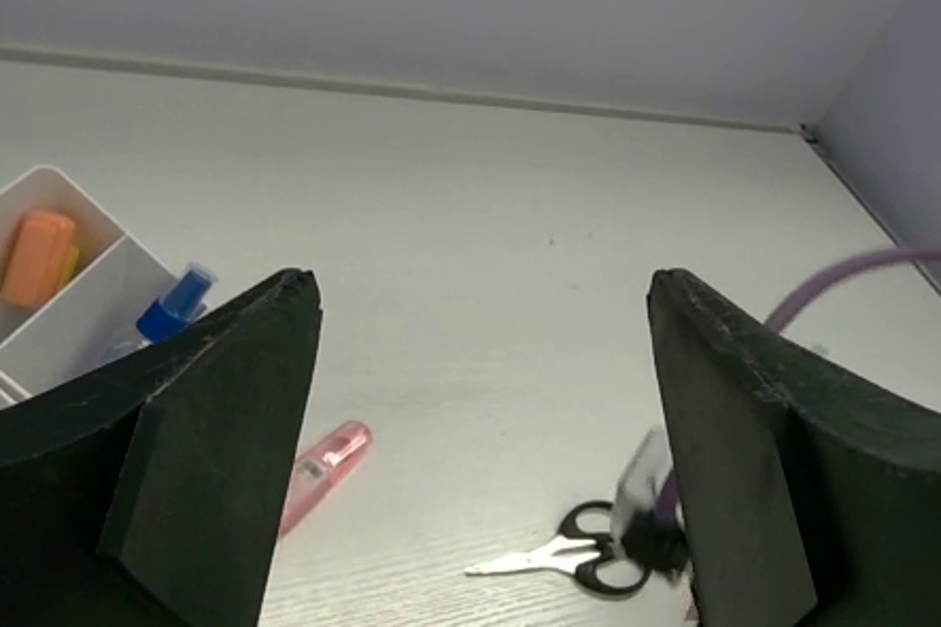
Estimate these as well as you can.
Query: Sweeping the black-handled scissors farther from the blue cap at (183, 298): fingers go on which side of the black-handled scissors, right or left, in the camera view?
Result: left
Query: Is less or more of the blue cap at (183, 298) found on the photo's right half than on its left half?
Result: less
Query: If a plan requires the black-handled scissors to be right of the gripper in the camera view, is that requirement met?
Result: yes
